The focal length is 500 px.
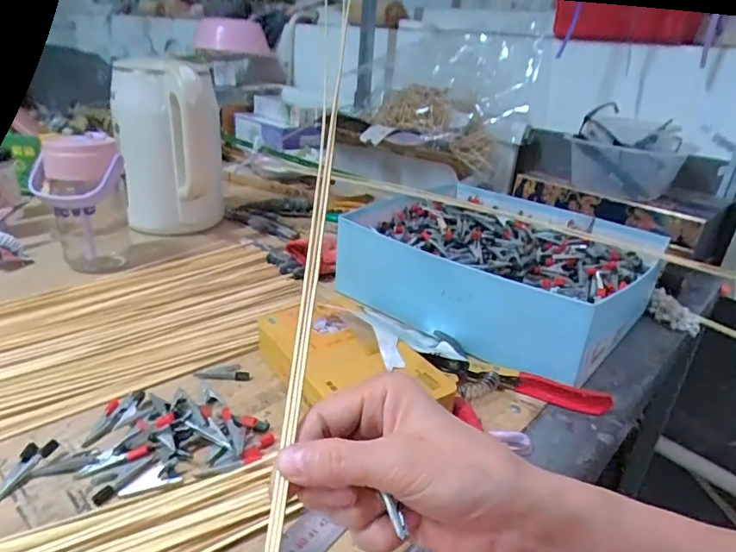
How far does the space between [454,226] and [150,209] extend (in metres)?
0.442

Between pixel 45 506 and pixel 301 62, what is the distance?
1.251 m

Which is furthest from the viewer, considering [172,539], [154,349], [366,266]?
[366,266]

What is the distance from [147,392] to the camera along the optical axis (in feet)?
1.424

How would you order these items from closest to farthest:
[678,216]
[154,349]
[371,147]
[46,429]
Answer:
1. [46,429]
2. [154,349]
3. [678,216]
4. [371,147]

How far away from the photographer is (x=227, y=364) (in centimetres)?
47.6

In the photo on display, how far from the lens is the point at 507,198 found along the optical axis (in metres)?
0.725

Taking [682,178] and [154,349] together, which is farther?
[682,178]

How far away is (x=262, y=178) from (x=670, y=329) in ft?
2.528

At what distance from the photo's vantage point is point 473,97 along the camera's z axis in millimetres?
1035

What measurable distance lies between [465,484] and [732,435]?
0.933m

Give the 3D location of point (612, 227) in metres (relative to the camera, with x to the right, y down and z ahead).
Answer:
(0.321, -0.064, 0.662)

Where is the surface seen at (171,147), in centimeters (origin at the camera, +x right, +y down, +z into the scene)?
(-27.0, -17.6, 69.2)

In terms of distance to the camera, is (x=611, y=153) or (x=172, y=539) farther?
(x=611, y=153)

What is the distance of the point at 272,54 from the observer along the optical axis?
1.393 metres

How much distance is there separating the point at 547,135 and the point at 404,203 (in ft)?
1.596

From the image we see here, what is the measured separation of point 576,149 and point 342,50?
0.639m

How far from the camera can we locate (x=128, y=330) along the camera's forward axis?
505 millimetres

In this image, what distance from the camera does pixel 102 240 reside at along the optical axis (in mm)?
656

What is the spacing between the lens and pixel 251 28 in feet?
4.426

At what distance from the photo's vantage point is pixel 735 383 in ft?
2.909

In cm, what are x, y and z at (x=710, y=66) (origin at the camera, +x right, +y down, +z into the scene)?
(55.1, -33.6, 81.1)

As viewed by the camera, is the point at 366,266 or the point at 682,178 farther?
the point at 682,178
